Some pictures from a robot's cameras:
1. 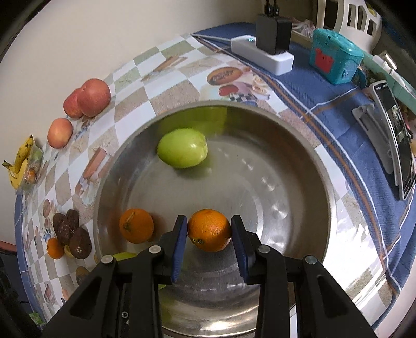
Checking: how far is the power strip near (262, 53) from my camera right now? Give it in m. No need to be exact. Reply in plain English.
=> The z-distance from the camera to the power strip near (262, 53) is 0.18 m.
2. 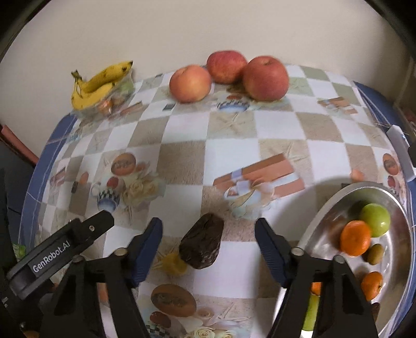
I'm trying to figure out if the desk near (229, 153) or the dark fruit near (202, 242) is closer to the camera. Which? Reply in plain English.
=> The nearer to the camera, of the desk near (229, 153) and the dark fruit near (202, 242), is the dark fruit.
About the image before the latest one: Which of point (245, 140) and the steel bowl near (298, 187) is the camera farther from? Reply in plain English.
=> Depth comparison of point (245, 140) and the steel bowl near (298, 187): the farther is point (245, 140).
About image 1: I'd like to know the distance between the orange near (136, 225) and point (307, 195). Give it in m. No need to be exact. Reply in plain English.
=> The segment joining the orange near (136, 225) and point (307, 195) has a length of 0.16 m.
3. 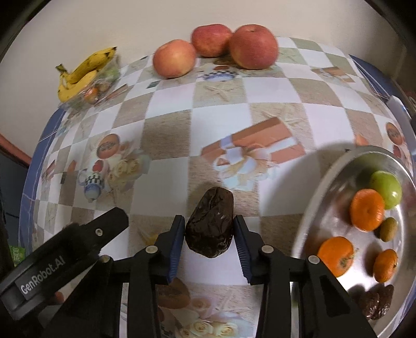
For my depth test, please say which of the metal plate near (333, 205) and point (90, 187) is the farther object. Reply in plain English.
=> As for the metal plate near (333, 205) and point (90, 187), the farther away is point (90, 187).
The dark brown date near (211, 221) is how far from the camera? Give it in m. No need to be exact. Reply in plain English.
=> The scene depth at the dark brown date near (211, 221) is 0.10 m.
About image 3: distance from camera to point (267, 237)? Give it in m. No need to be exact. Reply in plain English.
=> Point (267, 237) has a depth from the camera of 0.12 m.
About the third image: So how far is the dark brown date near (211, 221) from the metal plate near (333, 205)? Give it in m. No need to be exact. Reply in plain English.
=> The direct distance between the dark brown date near (211, 221) and the metal plate near (333, 205) works out to 0.11 m.
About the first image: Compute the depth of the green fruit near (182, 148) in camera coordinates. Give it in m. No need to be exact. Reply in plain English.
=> The green fruit near (182, 148) lies at roughly 0.14 m from the camera.
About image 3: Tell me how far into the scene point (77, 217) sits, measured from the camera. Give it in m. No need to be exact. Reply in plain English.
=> The depth of point (77, 217) is 0.17 m.
